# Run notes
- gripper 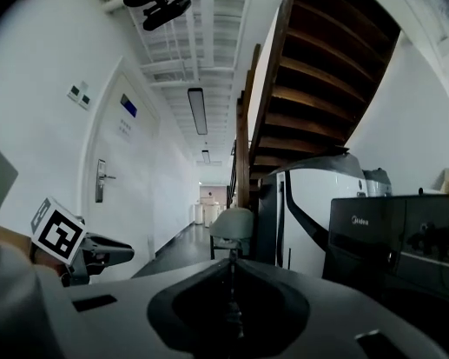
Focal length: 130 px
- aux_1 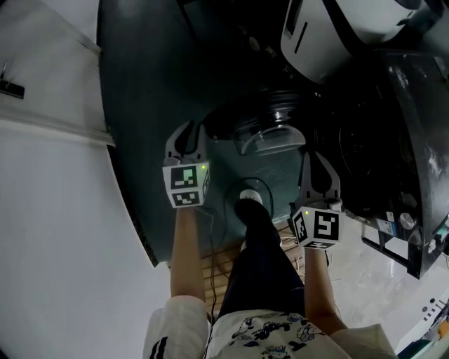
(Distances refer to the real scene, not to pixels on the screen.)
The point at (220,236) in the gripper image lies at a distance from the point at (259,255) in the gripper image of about 1.2ft.
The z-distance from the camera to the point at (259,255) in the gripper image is 2.8ft.
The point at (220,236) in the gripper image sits 3.5ft from the camera.
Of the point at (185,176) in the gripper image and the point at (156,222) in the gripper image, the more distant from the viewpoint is the point at (185,176) in the gripper image.
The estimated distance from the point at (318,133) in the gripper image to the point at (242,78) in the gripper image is 3.8ft.
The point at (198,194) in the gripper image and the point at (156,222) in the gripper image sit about 8.6ft from each other.
